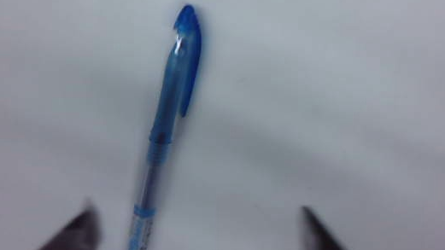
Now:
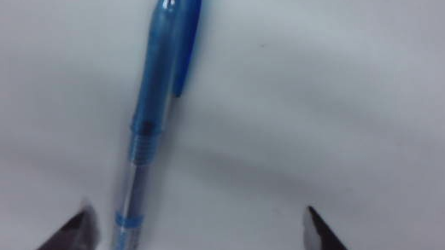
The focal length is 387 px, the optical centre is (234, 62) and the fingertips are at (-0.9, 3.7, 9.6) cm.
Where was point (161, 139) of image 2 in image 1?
[171, 147]
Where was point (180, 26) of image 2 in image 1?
[187, 65]
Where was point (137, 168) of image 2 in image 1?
[152, 169]
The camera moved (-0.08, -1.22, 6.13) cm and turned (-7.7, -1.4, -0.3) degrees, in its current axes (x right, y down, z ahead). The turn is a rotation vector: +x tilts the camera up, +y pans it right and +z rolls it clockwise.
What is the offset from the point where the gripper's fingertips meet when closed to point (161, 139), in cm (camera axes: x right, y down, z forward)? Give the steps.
In image 1: (171, 147)
Lens distortion: small
With the camera's turn undone = (171, 147) rotated by (7.7, 1.4, 0.3) degrees = (182, 93)
Disparity in y = 93 - 139 = -46 px
Pixels from centre = 93 - 62 = 31 px
Depth = (focal length * move down - pixels from centre * move ahead) / disparity = (387 * (-1.22) - 31 * 6.13) / (-46) = (-472.14 - 190.03) / (-46) = -662.17 / (-46) = 14.4 cm
Right of the camera = (x - centre x) * depth / focal length = (161 - 234) * 14.4 / 387 = -2.7 cm
Down from the camera = (y - centre y) * depth / focal length = (139 - 62) * 14.4 / 387 = 2.9 cm
Offset = (right, down, depth) - fingertips = (-2.7, 2.9, 14.4) - (-0.9, 3.7, 9.6) = (-1.8, -0.8, 4.8) cm
Would closing now pinch that exact spot? no
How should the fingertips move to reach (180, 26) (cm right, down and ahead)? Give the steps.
In image 1: (187, 65)
Lens distortion: small
With the camera's turn undone = (187, 65) rotated by (7.7, 1.4, 0.3) degrees = (196, 13)
Disparity in x = 196 - 180 = 16 px
Pixels from centre = 196 - 234 = -38 px
Depth = (focal length * move right - pixels from centre * move ahead) / disparity = (387 * (-0.08) - (-38) * 6.13) / 16 = (-30.96 - (-232.94)) / 16 = 201.98 / 16 = 12.6 cm
Right of the camera = (x - centre x) * depth / focal length = (180 - 234) * 12.6 / 387 = -1.8 cm
Down from the camera = (y - centre y) * depth / focal length = (26 - 62) * 12.6 / 387 = -1.2 cm
Offset = (right, down, depth) - fingertips = (-1.8, -1.2, 12.6) - (-0.9, 3.7, 9.6) = (-0.9, -4.9, 3.0) cm
Would closing now pinch that exact spot? no
